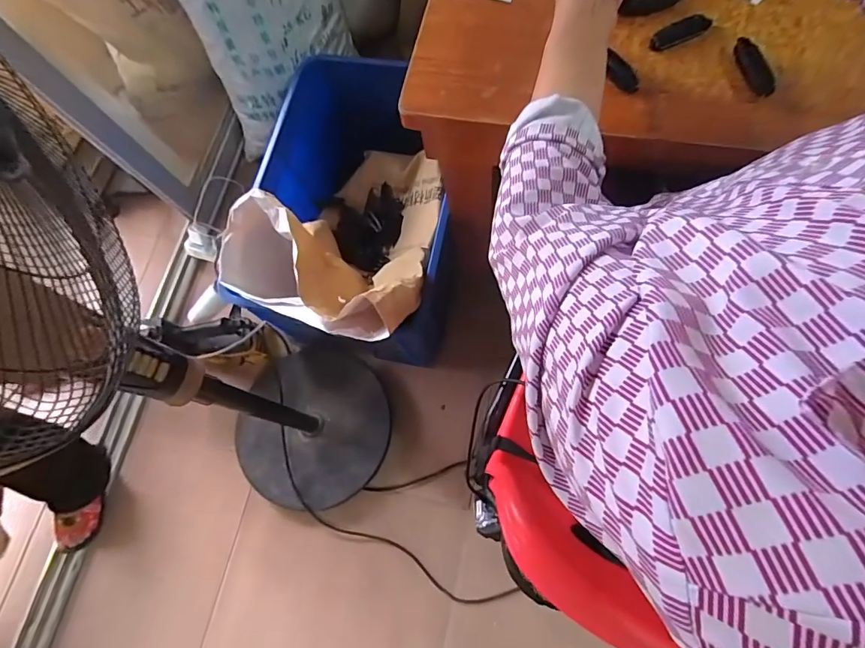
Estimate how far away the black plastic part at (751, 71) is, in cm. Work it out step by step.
Endpoints: (738, 38), (769, 96)
True span ~ 7.6 cm
Span in the image = sqrt((769 - 738)**2 + (96 - 38)**2) = 66 px
Focal length ~ 450 px
Depth = focal length * true span / span in the image = 450 * 7.6 / 66 = 51.8 cm
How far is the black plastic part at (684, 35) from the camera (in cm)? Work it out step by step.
Endpoints: (648, 45), (711, 19)
True span ~ 8.3 cm
Span in the image = sqrt((711 - 648)**2 + (45 - 19)**2) = 68 px
Depth = focal length * true span / span in the image = 450 * 8.3 / 68 = 54.9 cm
